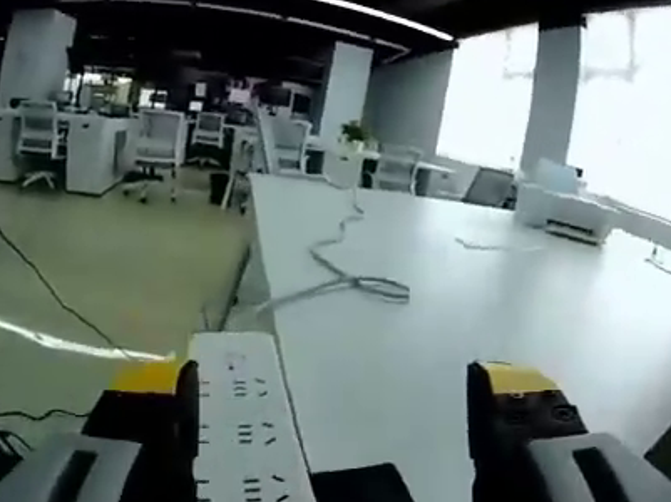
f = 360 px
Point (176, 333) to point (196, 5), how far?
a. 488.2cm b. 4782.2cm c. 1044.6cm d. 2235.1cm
a
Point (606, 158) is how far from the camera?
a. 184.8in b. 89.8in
b
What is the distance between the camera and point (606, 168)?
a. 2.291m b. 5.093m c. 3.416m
a
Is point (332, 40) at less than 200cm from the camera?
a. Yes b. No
b
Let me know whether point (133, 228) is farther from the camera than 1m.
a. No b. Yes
b
